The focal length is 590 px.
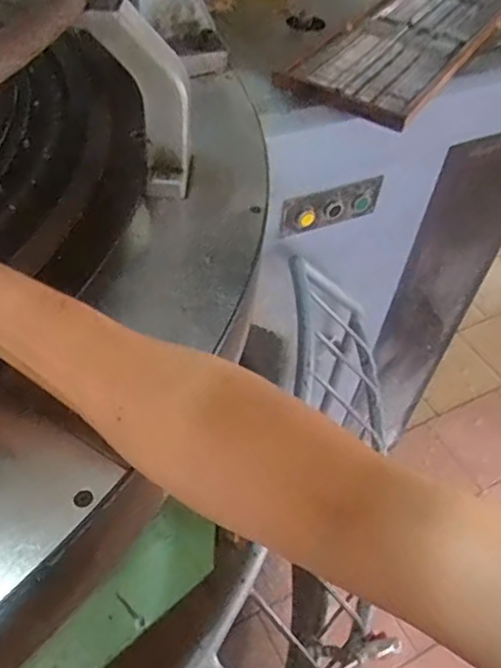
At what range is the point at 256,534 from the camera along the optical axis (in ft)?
1.129

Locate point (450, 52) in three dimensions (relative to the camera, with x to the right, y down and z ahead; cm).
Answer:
(27.6, -38.9, 82.3)

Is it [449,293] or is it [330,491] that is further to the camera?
[449,293]

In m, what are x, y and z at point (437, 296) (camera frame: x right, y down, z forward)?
(0.383, -0.077, 1.235)

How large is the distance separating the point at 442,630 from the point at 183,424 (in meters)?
0.166

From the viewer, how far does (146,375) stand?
343 millimetres

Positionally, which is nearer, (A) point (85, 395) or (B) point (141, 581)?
(A) point (85, 395)

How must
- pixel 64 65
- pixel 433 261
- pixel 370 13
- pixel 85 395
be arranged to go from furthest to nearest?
pixel 433 261
pixel 370 13
pixel 64 65
pixel 85 395

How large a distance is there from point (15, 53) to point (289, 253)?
1.831 feet

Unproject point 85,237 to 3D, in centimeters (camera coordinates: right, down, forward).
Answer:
(-14.3, -8.4, 50.7)

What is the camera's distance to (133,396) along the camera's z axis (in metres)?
0.346

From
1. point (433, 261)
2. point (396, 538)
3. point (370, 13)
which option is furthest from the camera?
point (433, 261)

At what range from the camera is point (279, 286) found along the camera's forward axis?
0.911 meters

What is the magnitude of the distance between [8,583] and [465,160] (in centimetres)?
86.0

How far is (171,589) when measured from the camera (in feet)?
3.959

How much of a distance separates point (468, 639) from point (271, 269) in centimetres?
66.1

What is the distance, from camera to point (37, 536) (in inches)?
13.49

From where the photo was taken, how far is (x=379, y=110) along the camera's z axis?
2.233 ft

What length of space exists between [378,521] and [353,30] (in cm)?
72.9

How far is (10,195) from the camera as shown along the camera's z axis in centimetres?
52.3

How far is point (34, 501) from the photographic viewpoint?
358mm

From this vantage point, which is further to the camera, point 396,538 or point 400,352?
point 400,352

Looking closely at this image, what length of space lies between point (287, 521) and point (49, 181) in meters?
0.385
